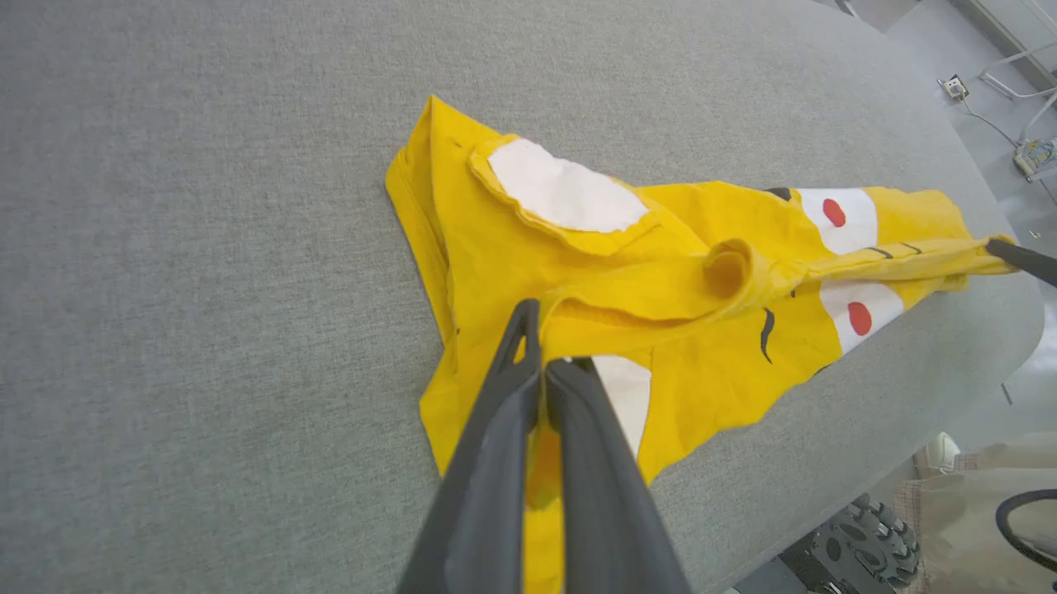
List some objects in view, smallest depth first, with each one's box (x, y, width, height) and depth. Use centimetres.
black wheel: [818, 494, 101, 95], 44.0 cm
white power outlet: [937, 74, 32, 29], 161.2 cm

